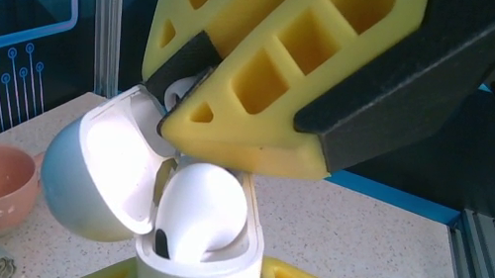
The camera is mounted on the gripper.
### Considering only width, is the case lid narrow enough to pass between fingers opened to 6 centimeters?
yes

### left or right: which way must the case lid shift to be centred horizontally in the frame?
right

